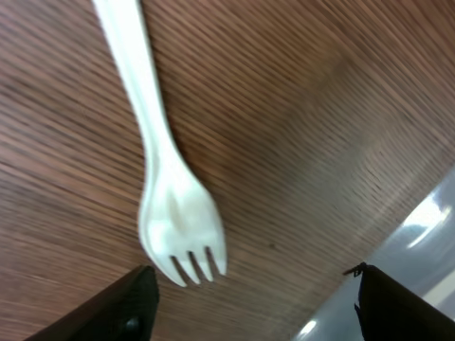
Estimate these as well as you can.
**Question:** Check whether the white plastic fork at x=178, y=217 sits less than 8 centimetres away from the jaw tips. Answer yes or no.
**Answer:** yes

